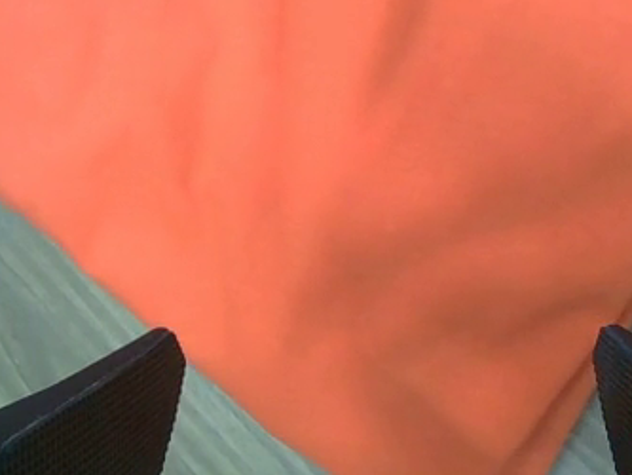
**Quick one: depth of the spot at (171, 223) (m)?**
Somewhere near 0.244 m.

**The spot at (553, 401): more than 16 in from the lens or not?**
no

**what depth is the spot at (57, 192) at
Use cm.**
It's roughly 26.4 cm from the lens.

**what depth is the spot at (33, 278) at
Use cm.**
That's 31.5 cm.

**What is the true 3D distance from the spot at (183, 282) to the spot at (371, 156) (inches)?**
Just about 3.0 in.

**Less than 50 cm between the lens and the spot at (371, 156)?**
yes

